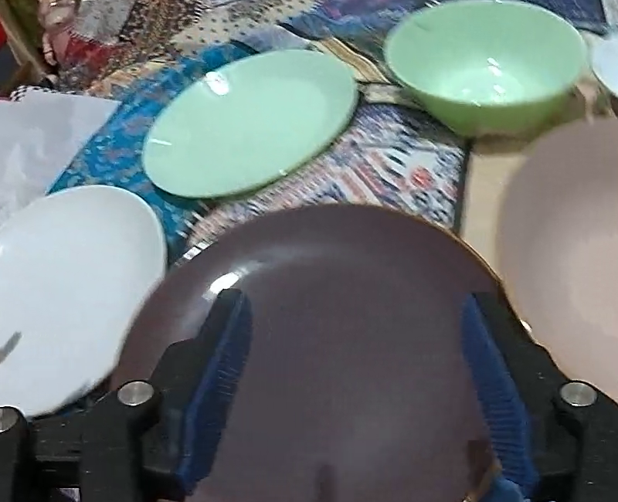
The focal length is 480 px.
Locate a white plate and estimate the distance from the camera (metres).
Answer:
(54, 300), 0.308 metres

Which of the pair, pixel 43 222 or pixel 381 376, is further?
pixel 43 222

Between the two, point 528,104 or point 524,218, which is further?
point 528,104

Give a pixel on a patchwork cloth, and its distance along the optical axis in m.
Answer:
(413, 169), 0.287 m

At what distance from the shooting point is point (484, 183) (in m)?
0.266

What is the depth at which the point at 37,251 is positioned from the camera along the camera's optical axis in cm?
34.3

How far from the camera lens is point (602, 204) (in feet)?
0.726

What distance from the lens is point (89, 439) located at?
0.223ft

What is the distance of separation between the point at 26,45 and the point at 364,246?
1810 mm

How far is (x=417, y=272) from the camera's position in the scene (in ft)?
0.761

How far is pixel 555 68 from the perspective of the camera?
0.972 ft

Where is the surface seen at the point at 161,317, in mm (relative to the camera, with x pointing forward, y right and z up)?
(253, -81, -37)

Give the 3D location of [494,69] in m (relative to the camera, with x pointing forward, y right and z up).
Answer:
(0.347, 0.150, 0.145)

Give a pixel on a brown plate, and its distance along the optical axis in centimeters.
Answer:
(336, 385), 21.5 centimeters

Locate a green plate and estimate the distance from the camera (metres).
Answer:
[251,123], 0.390 metres

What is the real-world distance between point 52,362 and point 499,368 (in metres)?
0.282

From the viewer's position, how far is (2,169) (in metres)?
0.710

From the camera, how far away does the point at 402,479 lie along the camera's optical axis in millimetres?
173

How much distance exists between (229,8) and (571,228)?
62.2 cm

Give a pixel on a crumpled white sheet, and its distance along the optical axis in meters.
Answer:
(19,146), 0.727 meters

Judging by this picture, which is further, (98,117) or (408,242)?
(98,117)

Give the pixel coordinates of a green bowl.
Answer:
(487, 69)

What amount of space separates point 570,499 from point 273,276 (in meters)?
0.216
